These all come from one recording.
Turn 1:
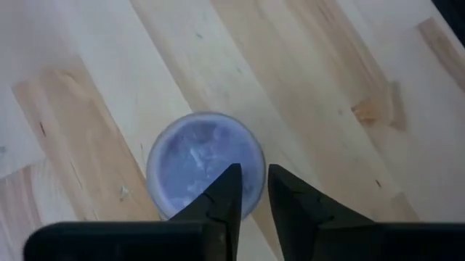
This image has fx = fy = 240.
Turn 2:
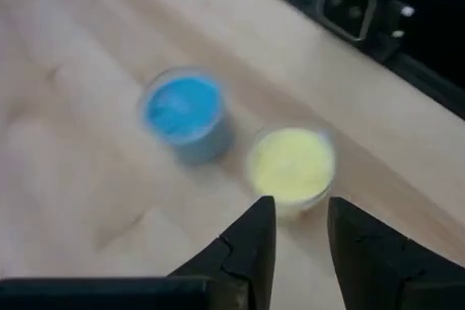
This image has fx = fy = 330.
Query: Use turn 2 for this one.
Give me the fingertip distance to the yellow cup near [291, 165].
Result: 7 centimeters
